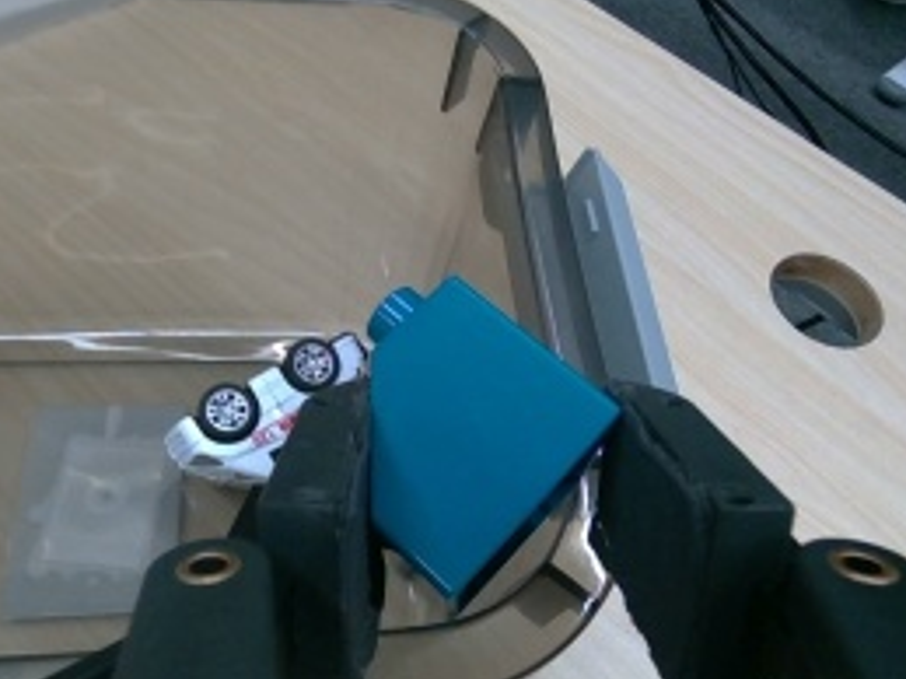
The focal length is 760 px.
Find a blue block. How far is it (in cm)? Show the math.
Pixel: (491, 418)
Edge pixels: (371, 372), (546, 513)
Span in pixels = √((546 − 371)² + (513 − 372)²) = 225 px
True span ≈ 2.8 cm
Depth = focal length × true span / span in pixels = 760 × 2.8 / 225 = 9.5 cm
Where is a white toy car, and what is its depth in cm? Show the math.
Pixel: (222, 442)
Edge pixels: (199, 475), (322, 341)
Span in pixels = √((322 − 199)² + (475 − 341)²) = 182 px
True span ≈ 5.3 cm
Depth = focal length × true span / span in pixels = 760 × 5.3 / 182 = 22.1 cm
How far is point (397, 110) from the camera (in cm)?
20.3
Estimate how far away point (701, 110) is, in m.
0.378
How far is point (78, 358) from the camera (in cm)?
26.7
